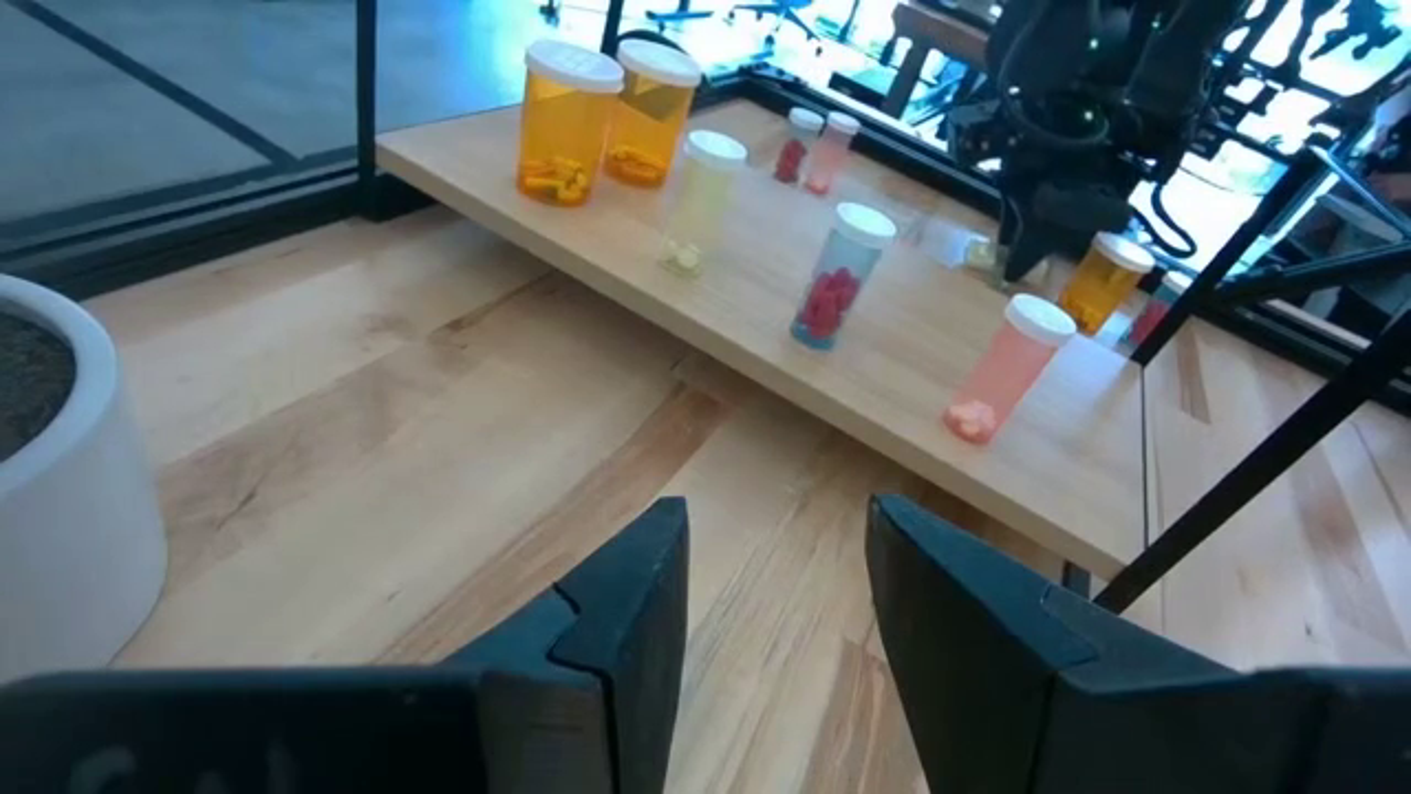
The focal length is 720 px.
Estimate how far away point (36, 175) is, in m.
1.637
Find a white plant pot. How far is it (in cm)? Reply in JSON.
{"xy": [80, 517], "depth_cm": 15.6}
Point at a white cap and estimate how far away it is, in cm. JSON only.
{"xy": [569, 65], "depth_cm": 31.7}
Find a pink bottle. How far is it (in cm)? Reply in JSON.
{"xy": [1037, 331], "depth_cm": 26.9}
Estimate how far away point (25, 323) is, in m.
0.174
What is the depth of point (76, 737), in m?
0.036
